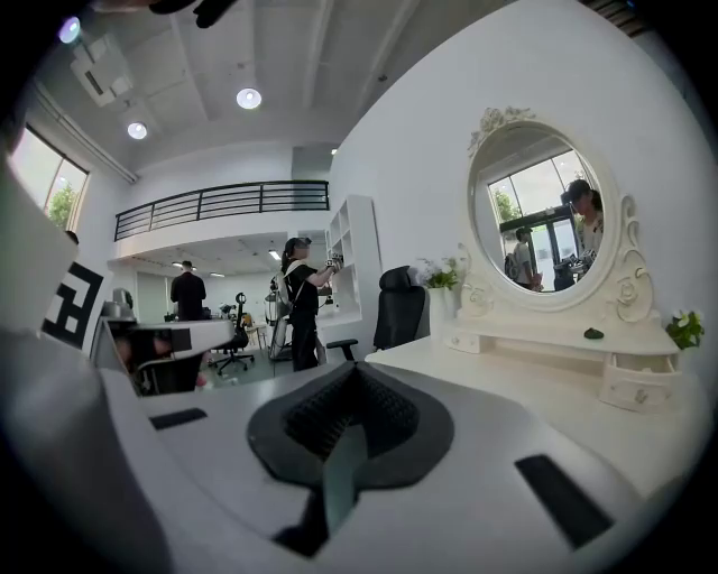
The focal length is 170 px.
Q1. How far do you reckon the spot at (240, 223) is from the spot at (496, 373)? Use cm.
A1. ~404.2 cm

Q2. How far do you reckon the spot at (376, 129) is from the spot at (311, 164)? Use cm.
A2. ~327.5 cm

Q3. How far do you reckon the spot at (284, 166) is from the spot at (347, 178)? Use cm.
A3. ~242.5 cm

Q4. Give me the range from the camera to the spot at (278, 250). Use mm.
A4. ~4089 mm

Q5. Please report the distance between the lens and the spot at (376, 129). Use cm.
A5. ~120.8 cm

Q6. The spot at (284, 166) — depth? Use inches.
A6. ~132.8 in

